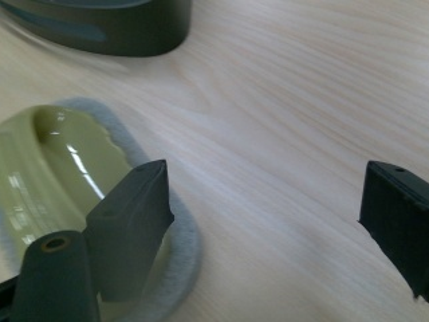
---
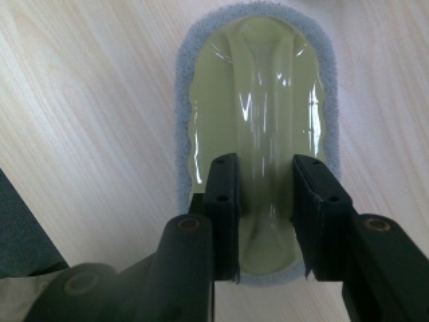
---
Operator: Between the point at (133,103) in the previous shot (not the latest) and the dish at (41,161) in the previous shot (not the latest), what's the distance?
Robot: 8 cm
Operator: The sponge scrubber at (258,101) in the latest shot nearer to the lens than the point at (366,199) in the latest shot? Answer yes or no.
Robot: yes
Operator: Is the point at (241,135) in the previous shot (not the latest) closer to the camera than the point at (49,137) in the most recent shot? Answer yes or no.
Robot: yes
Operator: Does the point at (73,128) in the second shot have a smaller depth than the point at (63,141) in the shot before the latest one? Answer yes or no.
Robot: no
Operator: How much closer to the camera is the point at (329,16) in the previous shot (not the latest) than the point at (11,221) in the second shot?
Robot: 8 cm
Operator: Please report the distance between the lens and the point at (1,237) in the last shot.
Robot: 29 cm
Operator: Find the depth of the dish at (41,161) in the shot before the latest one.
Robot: 13 cm
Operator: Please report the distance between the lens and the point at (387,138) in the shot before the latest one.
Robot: 17 cm
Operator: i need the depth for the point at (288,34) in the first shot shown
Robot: 21 cm
